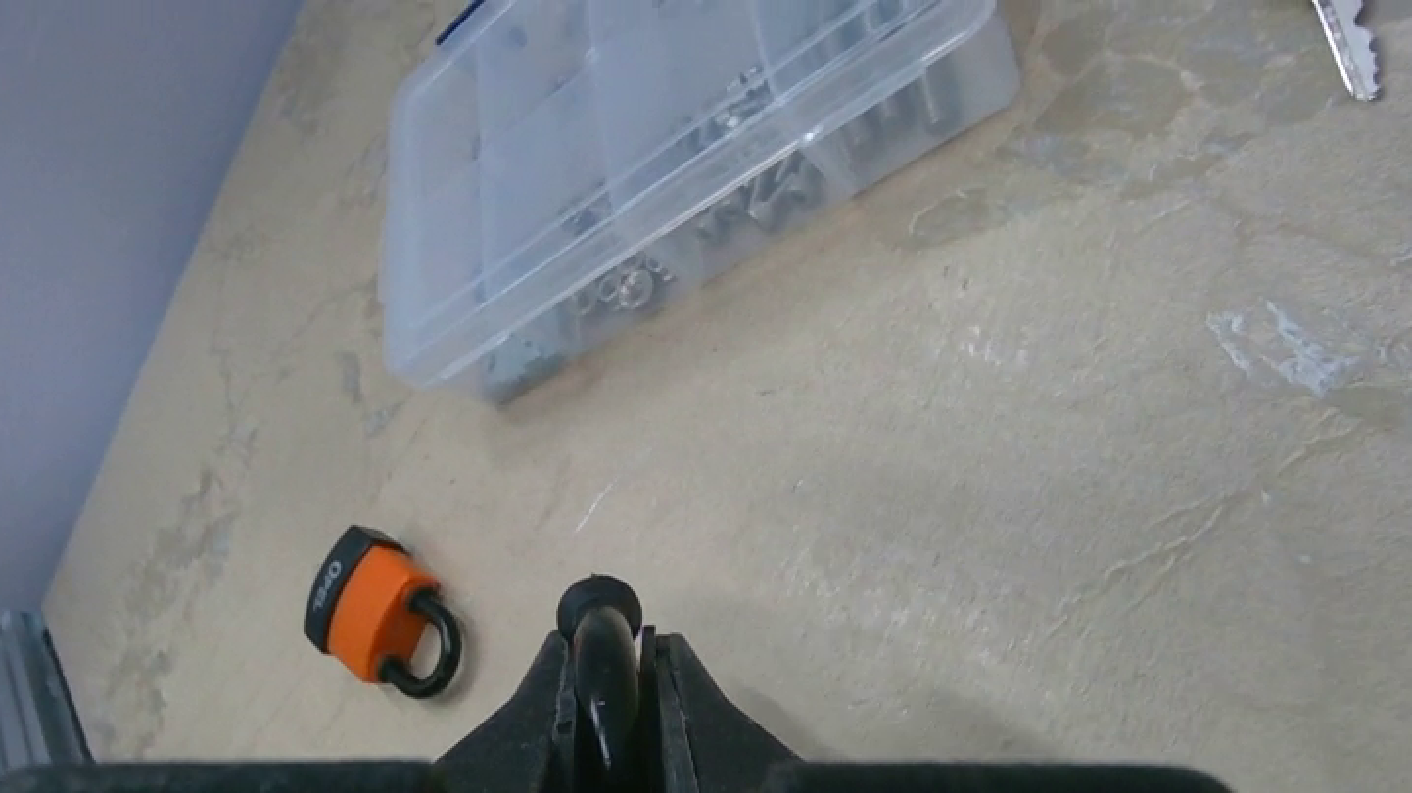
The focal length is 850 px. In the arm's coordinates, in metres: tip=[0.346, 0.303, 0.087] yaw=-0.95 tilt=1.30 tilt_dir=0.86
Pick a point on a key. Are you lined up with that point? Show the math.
Key: at (1350, 38)
Where the gripper would land if lowered vertically: (824, 683)
Error right in the picture ≈ 0.126 m
Error up in the picture ≈ 0.108 m
Picture right, in the arm's axes = (cos(yaw), sin(yaw)) = (cos(-0.95), sin(-0.95)) = (0.582, -0.813)
Picture up, in the arm's axes = (-sin(yaw), cos(yaw)) = (0.813, 0.582)
Move = error right × picture right + error up × picture up = 0.126 × (0.582, -0.813) + 0.108 × (0.813, 0.582) = (0.161, -0.040) m
New position = tip + move = (0.346, 0.303) + (0.161, -0.040) = (0.507, 0.263) m
Distance to move = √(0.161² + (-0.040)²) = 0.166 m
Lined up (within 0.02 m)? 0.166 ≥ 0.02, so no
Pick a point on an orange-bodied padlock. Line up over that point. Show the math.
Orange-bodied padlock: at (375, 602)
Where the gripper would land if lowered vertically: (824, 683)
Error right in the picture ≈ -0.155 m
Error up in the picture ≈ 0.042 m
Picture right, in the arm's axes = (cos(yaw), sin(yaw)) = (cos(-0.95), sin(-0.95)) = (0.582, -0.813)
Picture up, in the arm's axes = (-sin(yaw), cos(yaw)) = (0.813, 0.582)
Move = error right × picture right + error up × picture up = -0.155 × (0.582, -0.813) + 0.042 × (0.813, 0.582) = (-0.056, 0.150) m
New position = tip + move = (0.346, 0.303) + (-0.056, 0.150) = (0.290, 0.453) m
Distance to move = √((-0.056)² + 0.150²) = 0.160 m
Lined up before moving (within 0.02 m)? 0.160 ≥ 0.02, so no
